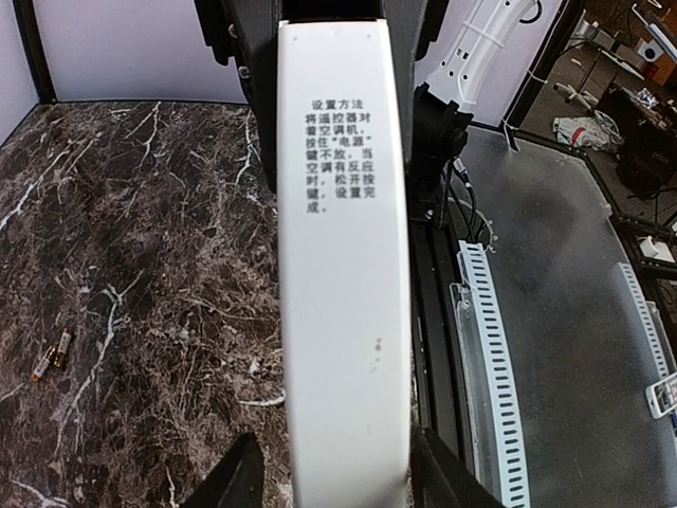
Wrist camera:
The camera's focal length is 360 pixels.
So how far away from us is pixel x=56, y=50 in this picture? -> Pixel x=56, y=50 sits 20.3 in from the camera.
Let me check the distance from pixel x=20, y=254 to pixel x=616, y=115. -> Taking depth into account, pixel x=20, y=254 and pixel x=616, y=115 are 157.6 in apart.
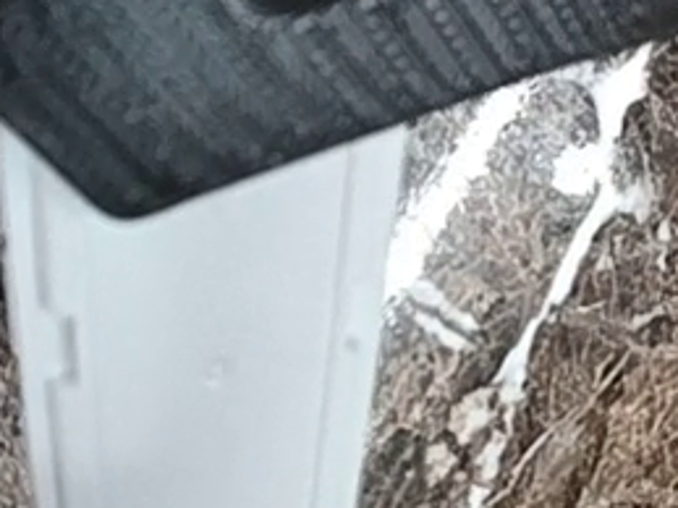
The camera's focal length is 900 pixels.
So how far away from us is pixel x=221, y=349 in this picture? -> Pixel x=221, y=349 sits 2.6 in from the camera.
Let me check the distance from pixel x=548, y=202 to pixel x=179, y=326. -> Taking depth into account, pixel x=548, y=202 and pixel x=179, y=326 are 6.2 in apart.
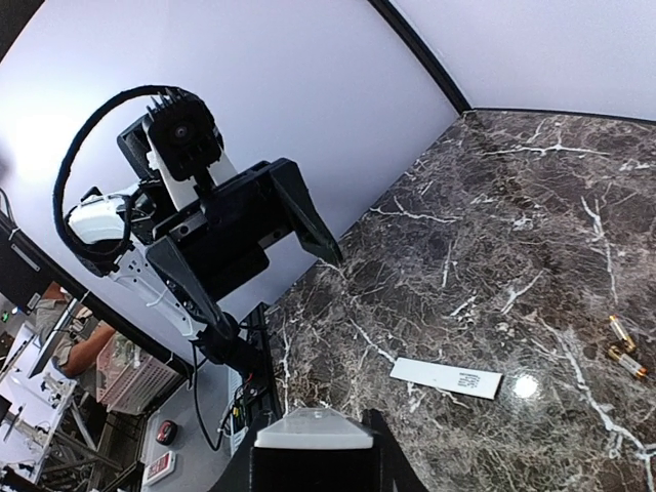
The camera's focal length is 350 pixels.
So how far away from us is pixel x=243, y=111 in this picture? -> Pixel x=243, y=111 sits 28.2 in from the camera.
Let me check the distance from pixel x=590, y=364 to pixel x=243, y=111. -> Taking depth into account, pixel x=590, y=364 and pixel x=243, y=111 are 29.4 in apart.
